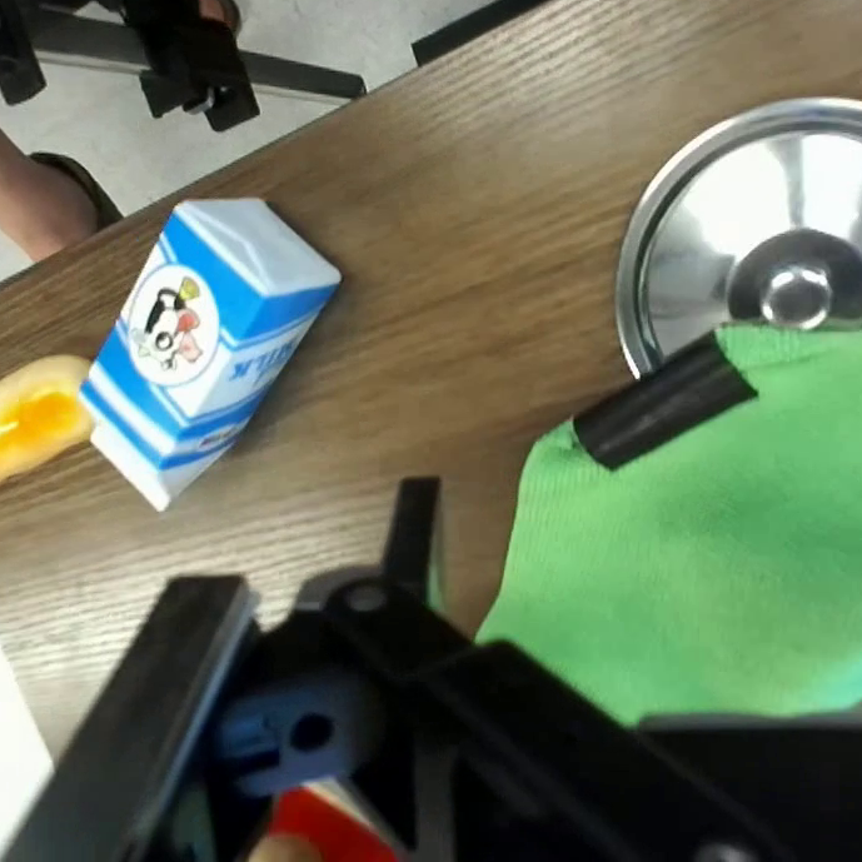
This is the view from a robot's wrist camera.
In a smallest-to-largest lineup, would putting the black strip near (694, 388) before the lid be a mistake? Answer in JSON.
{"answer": "no"}
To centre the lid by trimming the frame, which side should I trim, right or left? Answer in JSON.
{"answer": "left"}
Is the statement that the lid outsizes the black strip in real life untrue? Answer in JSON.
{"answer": "no"}
